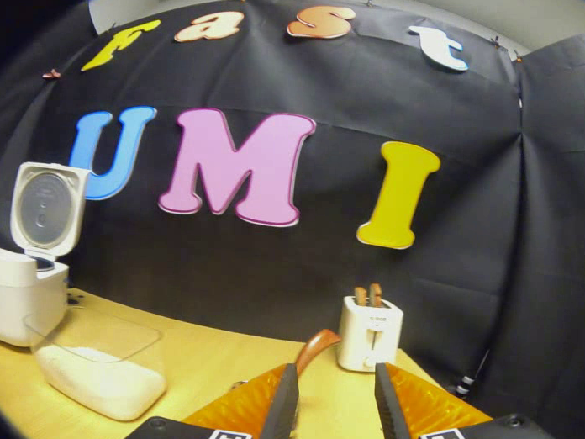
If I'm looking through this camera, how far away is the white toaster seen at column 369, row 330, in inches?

19.5

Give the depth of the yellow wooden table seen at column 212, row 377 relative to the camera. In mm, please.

417

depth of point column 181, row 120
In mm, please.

643

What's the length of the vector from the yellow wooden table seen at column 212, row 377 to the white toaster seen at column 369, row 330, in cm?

33.9

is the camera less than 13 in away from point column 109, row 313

No

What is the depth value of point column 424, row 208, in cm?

64.9

